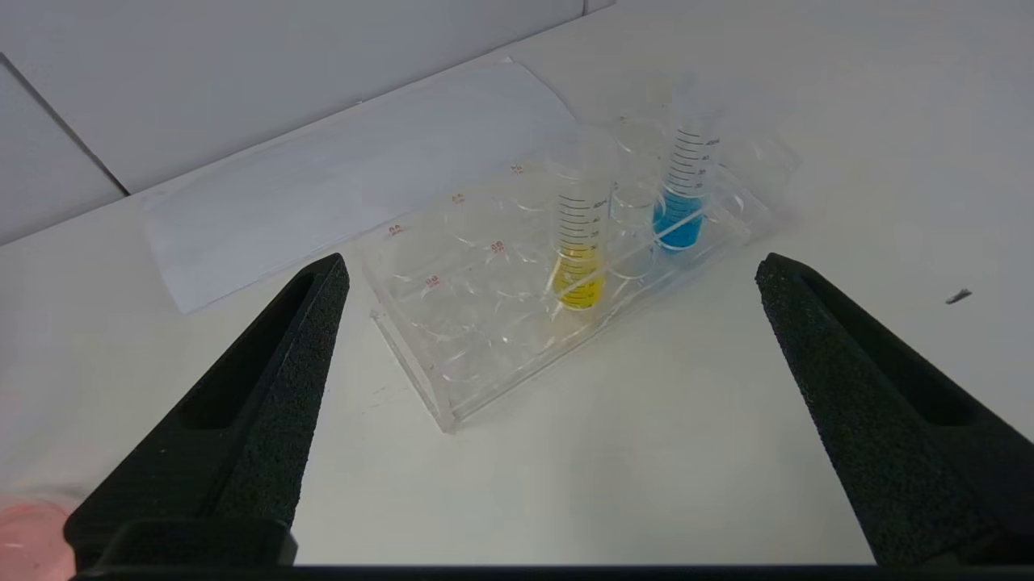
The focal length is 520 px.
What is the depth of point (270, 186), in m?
0.358
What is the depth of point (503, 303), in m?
0.302
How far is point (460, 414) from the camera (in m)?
0.282
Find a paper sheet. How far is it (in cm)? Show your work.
Location: (339, 186)
Endpoints: (154, 259), (545, 83)
Size in pixels = sqrt((545 - 154)^2 + (259 - 83)^2) = 429 px
Real size: about 30.8 cm
Distance = focal length * real size / size in pixels = 520 * 30.8 / 429 = 37.3 cm
